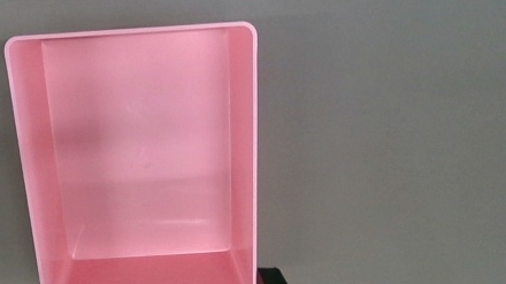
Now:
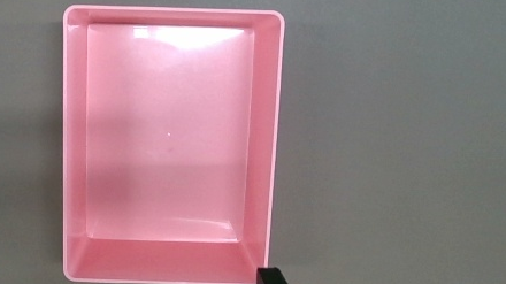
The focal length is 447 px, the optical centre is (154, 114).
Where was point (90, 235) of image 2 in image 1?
[72, 255]
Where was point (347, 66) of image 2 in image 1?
[334, 59]
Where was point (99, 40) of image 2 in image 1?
[54, 57]
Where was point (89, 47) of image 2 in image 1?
[44, 64]
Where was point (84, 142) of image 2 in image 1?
[53, 167]
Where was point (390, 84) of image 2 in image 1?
[382, 75]
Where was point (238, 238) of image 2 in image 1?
[227, 246]
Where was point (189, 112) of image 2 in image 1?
[162, 124]
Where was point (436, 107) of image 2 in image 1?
[433, 95]
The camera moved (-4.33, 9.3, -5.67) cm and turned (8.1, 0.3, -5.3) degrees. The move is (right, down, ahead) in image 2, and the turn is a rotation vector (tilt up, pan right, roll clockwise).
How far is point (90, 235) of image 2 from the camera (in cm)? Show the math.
Same point in image 1: (72, 255)
Lens distortion: small
Corrected for the turn = (72, 255) rotated by (-8.1, -0.3, 5.3) degrees = (48, 319)
Disparity in y = 319 - 235 = 84 px
Pixels from centre = 319 - 114 = 205 px
Depth = (focal length · move down - pixels from centre · move ahead) / disparity = (447 · 9.3 - 205 · (-5.67)) / 84 = (4157.1 - (-1162.35)) / 84 = 5319.45 / 84 = 63.3 cm
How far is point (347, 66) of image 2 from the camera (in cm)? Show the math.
Same point in image 1: (334, 59)
Lens distortion: small
Corrected for the turn = (334, 59) rotated by (-8.1, -0.3, 5.3) degrees = (332, 139)
Disparity in y = 139 - 66 = 73 px
Pixels from centre = 139 - 114 = 25 px
Depth = (focal length · move down - pixels from centre · move ahead) / disparity = (447 · 9.3 - 25 · (-5.67)) / 73 = (4157.1 - (-141.75)) / 73 = 4298.85 / 73 = 58.9 cm
